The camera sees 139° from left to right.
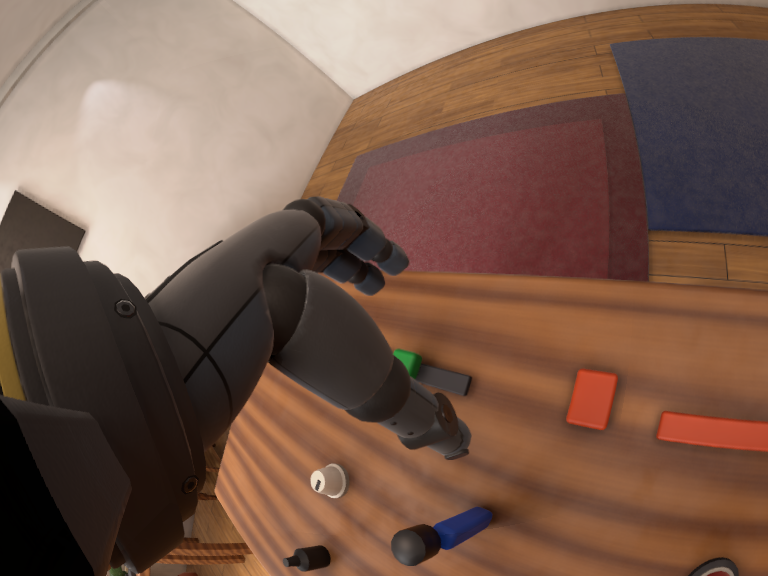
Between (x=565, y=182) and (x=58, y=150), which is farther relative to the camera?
(x=58, y=150)

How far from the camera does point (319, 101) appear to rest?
2.837 metres

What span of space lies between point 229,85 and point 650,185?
3.029 metres

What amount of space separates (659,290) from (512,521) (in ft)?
0.747

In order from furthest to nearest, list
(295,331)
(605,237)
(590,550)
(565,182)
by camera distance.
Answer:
(565,182)
(605,237)
(590,550)
(295,331)

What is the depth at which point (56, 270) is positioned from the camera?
0.029 m

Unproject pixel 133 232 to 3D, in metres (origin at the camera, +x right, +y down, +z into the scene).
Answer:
(-1.831, -0.406, 1.790)

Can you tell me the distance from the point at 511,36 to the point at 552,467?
9.096ft

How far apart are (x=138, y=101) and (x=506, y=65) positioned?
8.991 feet

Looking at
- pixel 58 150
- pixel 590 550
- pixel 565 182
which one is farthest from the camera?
pixel 58 150

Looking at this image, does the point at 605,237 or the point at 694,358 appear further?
the point at 605,237

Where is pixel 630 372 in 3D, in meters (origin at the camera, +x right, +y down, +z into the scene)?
(0.193, 0.066, 0.190)

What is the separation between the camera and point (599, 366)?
0.689ft

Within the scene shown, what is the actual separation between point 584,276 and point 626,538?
3.185 feet

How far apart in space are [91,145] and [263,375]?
2.433m

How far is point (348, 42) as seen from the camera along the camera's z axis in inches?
93.23

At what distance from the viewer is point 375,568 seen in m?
0.247

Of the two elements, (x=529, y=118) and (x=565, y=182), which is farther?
(x=529, y=118)

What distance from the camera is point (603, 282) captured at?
233 millimetres

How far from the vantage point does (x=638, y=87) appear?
0.959 meters

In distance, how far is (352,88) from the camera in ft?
9.768

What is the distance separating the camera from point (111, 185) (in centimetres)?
161.6

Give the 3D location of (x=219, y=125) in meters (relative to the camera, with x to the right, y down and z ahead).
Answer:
(-1.377, -1.360, 2.168)
